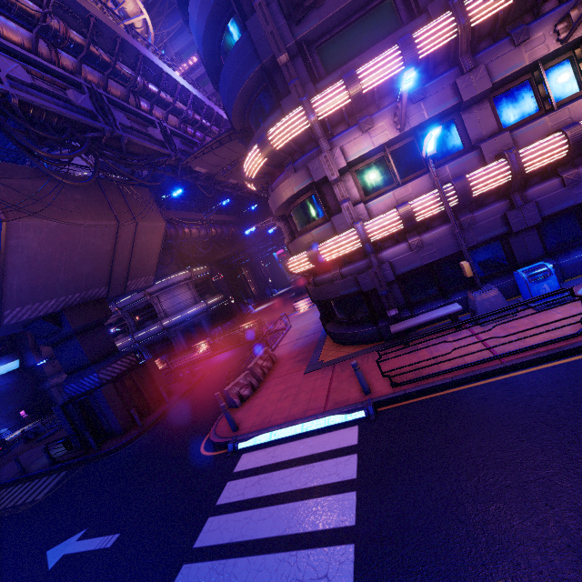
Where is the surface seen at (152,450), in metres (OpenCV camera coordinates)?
(-5.88, 6.76, 12.33)

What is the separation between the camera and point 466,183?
9383 mm

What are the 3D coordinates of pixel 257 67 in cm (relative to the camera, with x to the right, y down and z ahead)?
(-126, -849, 1106)

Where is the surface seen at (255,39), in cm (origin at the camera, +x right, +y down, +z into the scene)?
(-132, -921, 1066)

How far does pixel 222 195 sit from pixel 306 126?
104ft

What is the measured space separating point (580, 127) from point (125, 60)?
822 inches

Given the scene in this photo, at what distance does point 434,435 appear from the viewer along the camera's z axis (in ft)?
21.0

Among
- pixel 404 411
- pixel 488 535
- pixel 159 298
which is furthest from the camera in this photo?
pixel 159 298

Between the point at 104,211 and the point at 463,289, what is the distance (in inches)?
727

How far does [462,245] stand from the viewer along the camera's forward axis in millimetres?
9695

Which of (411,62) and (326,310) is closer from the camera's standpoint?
(411,62)

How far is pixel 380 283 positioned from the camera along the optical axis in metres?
11.3

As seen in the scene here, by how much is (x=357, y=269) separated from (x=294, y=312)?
16.8 meters

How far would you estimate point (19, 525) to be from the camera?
11.2m

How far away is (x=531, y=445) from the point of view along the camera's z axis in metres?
5.21

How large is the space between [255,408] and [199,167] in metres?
15.5

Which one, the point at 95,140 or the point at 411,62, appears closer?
the point at 411,62

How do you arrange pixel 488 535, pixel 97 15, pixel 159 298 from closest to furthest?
pixel 488 535 → pixel 97 15 → pixel 159 298

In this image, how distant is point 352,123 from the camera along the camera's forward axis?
10.8m

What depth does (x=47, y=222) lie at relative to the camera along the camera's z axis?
13.2 meters

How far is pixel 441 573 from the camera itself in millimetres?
4031

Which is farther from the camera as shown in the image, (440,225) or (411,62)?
(440,225)

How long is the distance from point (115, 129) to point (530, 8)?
665 inches
